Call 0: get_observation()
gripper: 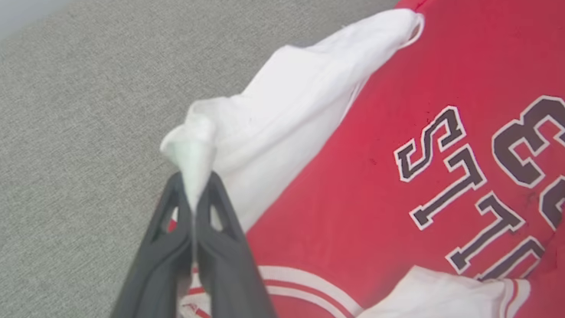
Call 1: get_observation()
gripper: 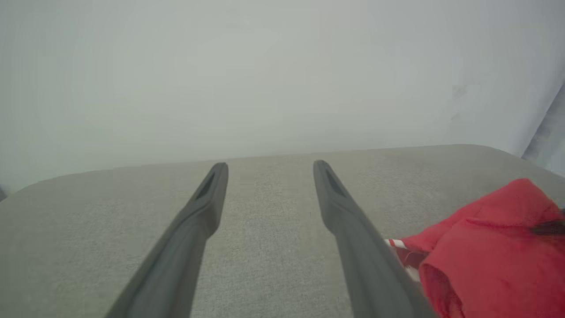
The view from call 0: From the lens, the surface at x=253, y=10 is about 13in away.
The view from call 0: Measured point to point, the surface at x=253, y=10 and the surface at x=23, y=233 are 10in apart.
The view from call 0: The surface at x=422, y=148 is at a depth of 11in.
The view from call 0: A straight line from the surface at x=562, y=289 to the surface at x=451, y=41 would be 7in long.
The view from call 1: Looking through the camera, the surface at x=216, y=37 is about 19in away.
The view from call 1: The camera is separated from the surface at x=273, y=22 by 19in.
